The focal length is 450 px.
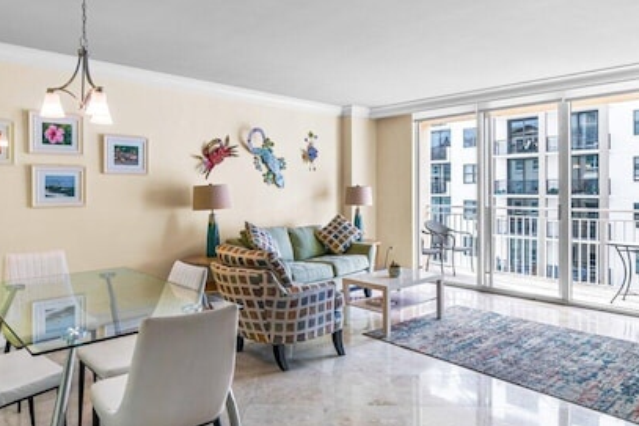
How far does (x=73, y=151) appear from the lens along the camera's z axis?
3957mm

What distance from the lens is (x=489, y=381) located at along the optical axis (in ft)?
10.7

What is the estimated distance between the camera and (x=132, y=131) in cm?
436

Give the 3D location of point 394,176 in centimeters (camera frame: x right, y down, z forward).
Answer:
(109, -55, 675)

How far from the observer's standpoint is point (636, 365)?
351 cm

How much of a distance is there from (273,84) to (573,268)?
4330 millimetres

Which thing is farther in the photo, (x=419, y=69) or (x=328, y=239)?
(x=328, y=239)

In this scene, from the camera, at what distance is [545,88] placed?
5.02 m

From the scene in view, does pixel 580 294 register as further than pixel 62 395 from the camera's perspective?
Yes

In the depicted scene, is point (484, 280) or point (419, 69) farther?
point (484, 280)

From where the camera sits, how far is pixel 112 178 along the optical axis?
13.9 feet

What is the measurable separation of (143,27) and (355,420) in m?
2.98

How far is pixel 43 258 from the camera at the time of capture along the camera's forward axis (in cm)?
314

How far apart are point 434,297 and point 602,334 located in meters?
1.51

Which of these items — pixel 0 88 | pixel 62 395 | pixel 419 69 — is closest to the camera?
pixel 62 395

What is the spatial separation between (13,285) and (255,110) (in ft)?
11.2

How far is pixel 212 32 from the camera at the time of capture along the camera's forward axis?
10.9 ft

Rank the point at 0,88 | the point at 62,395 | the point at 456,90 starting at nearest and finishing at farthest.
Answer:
the point at 62,395, the point at 0,88, the point at 456,90

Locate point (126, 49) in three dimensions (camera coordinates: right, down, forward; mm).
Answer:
(-1644, -1389, 3715)

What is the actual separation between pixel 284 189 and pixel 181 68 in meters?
2.10

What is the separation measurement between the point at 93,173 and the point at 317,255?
9.17 ft

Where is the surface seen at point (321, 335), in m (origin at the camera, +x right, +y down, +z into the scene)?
(0.00, 0.92, 3.49)

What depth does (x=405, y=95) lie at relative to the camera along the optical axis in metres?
5.70
